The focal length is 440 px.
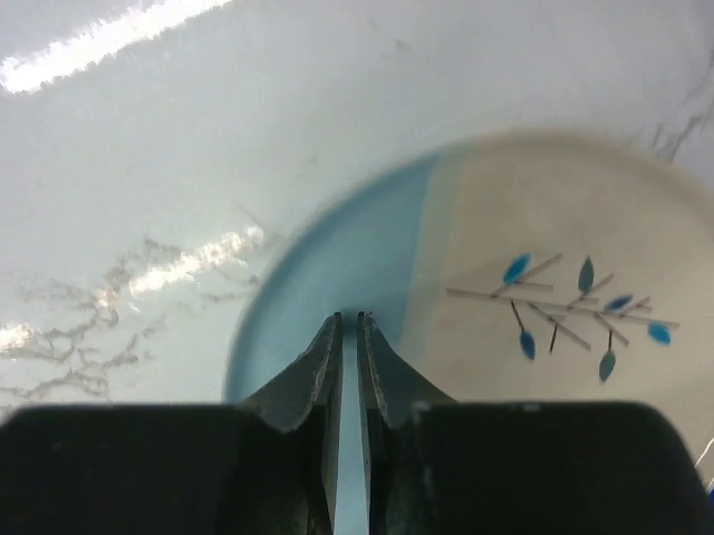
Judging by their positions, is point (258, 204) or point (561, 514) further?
point (258, 204)

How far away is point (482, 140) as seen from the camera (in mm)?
145

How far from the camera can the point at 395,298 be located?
0.522 feet

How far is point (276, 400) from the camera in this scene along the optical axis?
0.265ft

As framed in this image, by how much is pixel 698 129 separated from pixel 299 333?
15.8cm

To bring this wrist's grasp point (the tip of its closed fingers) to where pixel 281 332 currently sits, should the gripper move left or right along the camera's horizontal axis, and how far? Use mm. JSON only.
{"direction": "left", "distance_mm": 26}

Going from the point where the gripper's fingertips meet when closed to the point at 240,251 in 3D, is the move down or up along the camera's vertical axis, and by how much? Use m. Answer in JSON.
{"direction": "up", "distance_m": 0.027}

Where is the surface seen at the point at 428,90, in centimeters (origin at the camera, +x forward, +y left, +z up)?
(13.9, -2.4, 5.7)

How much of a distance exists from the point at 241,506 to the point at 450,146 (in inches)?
5.12

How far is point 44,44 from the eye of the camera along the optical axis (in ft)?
0.417

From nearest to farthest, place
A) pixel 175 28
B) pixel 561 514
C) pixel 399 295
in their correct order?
pixel 561 514, pixel 175 28, pixel 399 295

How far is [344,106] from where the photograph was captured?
139 millimetres

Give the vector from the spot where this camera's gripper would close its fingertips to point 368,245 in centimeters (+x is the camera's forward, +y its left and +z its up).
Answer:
(0.5, -0.7, 2.9)

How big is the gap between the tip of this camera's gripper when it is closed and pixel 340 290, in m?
0.017

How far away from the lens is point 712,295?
0.171m

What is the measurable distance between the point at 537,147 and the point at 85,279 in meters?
0.162

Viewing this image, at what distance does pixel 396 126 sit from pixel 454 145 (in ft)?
0.068

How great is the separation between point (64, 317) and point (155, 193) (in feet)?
0.189

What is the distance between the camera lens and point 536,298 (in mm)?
163

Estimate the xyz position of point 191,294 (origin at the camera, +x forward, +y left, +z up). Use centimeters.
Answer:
(15.5, 5.8, -0.9)

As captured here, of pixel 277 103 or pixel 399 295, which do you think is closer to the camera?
pixel 277 103

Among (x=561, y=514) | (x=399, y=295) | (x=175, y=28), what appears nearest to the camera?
(x=561, y=514)

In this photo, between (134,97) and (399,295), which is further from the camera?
(399,295)

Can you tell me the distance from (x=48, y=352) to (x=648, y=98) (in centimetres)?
22.9

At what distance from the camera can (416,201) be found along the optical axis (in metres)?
0.150

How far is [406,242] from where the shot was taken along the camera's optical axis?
0.154 metres

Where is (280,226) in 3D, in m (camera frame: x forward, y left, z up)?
(0.149, 0.025, 0.014)
